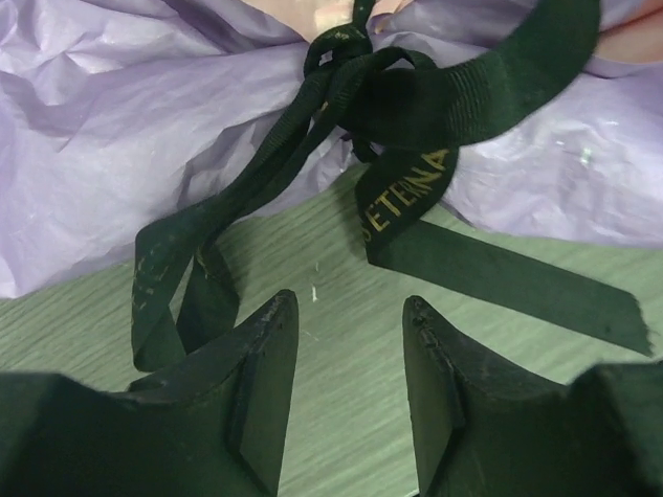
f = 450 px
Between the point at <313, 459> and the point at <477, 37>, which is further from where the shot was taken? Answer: The point at <313, 459>.
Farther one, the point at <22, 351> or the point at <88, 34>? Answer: The point at <22, 351>.
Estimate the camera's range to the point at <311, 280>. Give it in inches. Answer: Approximately 7.8 inches.
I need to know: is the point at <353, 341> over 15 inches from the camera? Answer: No.
